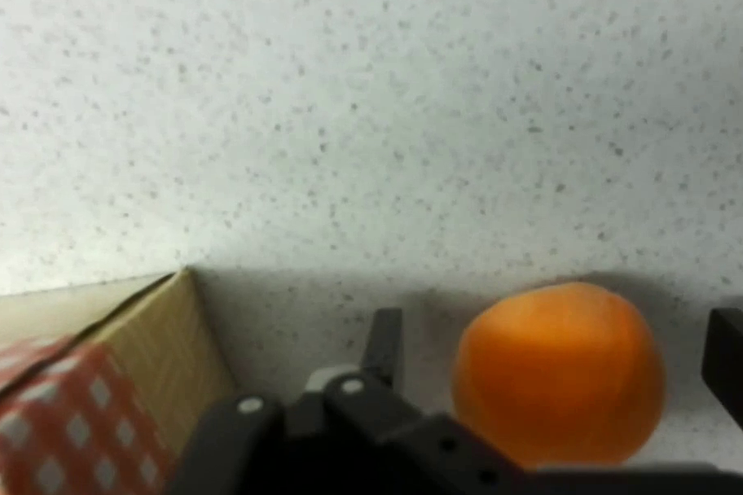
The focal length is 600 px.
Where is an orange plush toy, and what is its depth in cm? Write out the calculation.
Location: (557, 369)
Edge pixels: (454, 377), (663, 371)
Apparent size = sqrt((663 - 454)^2 + (377 - 371)^2) = 209 px
True size: about 5.2 cm
Depth = focal length * true size / apparent size = 600 * 5.2 / 209 = 14.9 cm
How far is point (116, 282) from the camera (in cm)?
18.8
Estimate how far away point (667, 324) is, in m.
0.177
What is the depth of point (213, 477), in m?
0.092
